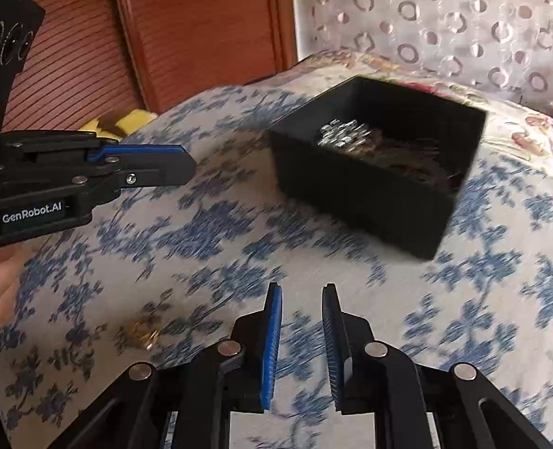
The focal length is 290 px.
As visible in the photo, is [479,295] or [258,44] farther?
[258,44]

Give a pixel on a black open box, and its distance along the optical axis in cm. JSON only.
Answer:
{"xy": [360, 200], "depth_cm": 16.9}

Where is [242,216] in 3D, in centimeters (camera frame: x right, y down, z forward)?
(-2.5, -0.6, 21.4)

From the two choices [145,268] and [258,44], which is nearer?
[145,268]

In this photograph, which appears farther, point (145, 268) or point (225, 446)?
point (145, 268)

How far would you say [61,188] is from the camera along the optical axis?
0.09 m

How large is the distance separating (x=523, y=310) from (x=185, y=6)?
1.10 meters

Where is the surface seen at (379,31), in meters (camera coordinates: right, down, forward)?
(0.685, -1.350, 1.610)

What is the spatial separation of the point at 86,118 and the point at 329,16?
1865mm

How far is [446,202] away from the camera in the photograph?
126mm

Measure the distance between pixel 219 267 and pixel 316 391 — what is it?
0.10 metres

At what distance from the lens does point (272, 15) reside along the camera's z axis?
1.07 metres

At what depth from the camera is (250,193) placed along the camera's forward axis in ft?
0.75

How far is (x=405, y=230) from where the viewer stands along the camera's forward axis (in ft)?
0.52

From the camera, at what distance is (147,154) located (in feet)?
0.45

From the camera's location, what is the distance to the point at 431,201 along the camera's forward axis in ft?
0.43

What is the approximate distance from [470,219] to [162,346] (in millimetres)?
223

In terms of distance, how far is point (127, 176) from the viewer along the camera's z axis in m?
0.12
